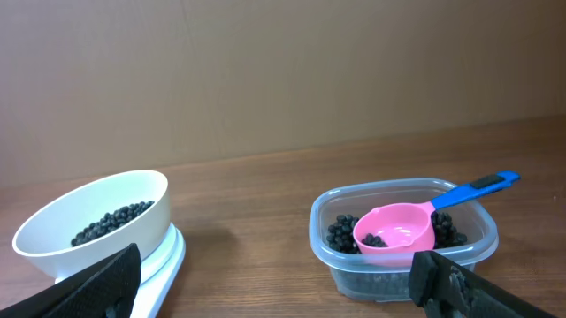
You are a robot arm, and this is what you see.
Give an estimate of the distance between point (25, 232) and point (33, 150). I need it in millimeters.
506 mm.

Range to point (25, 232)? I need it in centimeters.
32.0 cm.

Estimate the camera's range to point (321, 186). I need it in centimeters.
48.0 cm.

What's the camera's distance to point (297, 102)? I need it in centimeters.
59.3 cm.

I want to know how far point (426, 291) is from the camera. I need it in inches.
3.5 in.

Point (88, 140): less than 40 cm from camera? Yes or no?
No.

